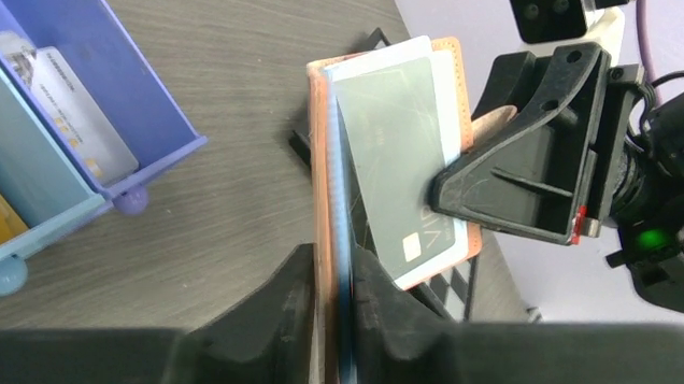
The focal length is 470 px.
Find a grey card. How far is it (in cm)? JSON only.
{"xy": [385, 99], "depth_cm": 17.8}
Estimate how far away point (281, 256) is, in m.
0.388
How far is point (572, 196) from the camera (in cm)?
21.9
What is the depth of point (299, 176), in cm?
44.3
